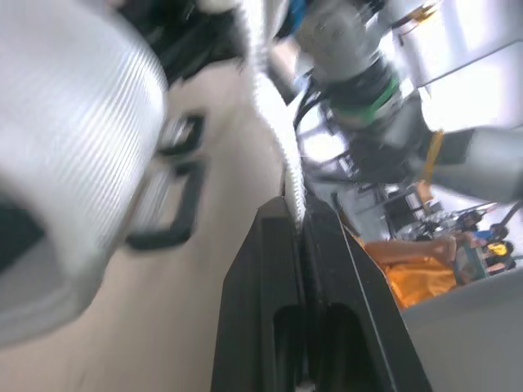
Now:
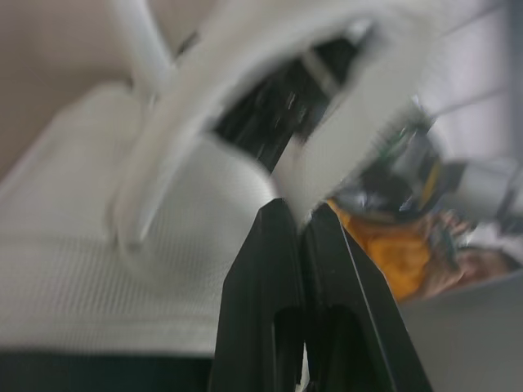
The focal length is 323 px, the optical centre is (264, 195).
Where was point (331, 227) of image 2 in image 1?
on the gripper
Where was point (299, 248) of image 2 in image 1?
on the gripper
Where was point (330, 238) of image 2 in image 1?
on the gripper
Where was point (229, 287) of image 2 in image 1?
on the gripper
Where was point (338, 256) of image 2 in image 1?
on the gripper
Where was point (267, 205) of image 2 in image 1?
on the gripper
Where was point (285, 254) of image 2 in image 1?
on the gripper
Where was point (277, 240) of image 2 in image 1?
on the gripper
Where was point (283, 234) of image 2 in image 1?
on the gripper
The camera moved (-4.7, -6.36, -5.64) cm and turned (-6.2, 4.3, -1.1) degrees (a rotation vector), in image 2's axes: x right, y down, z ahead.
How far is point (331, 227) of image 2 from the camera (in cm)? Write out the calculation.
Match in image 1: it moves with the camera, so can't triangulate
Estimated depth: about 7.3 cm
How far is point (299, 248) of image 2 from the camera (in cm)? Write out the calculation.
Match in image 1: it moves with the camera, so can't triangulate
Estimated depth: about 6.9 cm
